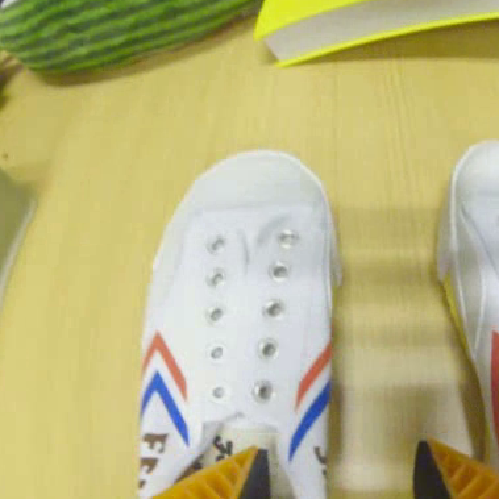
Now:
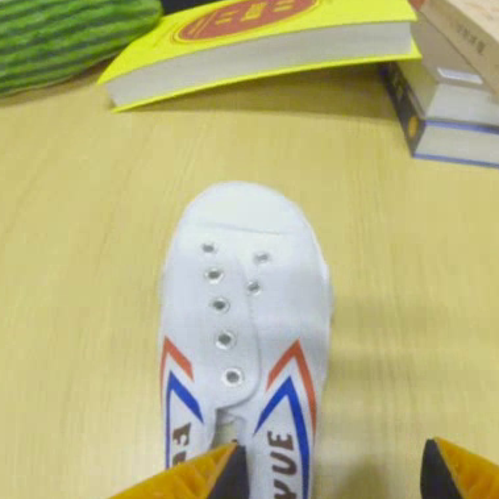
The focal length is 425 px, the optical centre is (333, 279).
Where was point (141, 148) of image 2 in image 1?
[339, 103]
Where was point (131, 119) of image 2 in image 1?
[304, 73]
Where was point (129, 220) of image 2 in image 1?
[370, 187]
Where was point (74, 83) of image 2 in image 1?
[209, 41]
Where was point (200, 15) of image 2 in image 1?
out of view
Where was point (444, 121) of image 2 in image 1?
out of view
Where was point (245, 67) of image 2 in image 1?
[438, 12]
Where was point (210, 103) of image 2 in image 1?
[390, 51]
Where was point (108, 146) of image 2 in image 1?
[295, 105]
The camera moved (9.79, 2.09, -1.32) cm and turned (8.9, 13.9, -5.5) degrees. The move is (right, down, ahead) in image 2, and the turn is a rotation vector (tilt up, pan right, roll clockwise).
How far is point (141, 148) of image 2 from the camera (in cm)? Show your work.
Same point in image 1: (339, 103)
Lens distortion: too large to triangulate
Estimated depth ≈ 29.0 cm
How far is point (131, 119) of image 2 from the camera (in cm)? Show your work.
Same point in image 1: (304, 73)
Lens distortion: too large to triangulate
Estimated depth ≈ 31.1 cm
